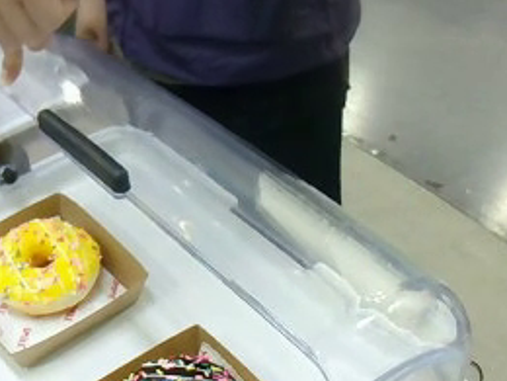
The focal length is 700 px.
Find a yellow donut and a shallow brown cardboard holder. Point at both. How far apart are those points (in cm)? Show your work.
Yellow donut: at (47, 262), depth ≈ 59.7 cm
Shallow brown cardboard holder: at (125, 268), depth ≈ 57.4 cm
Gap across the image ≈ 6.8 cm
Depth gap = 59.7 - 57.4 = 2.3 cm
Distance = √(gap across the image² + depth gap²) = √(6.8² + 2.3²) = 7.2 cm
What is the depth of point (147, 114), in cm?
50.4
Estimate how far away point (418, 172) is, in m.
1.930
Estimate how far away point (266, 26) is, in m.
0.692
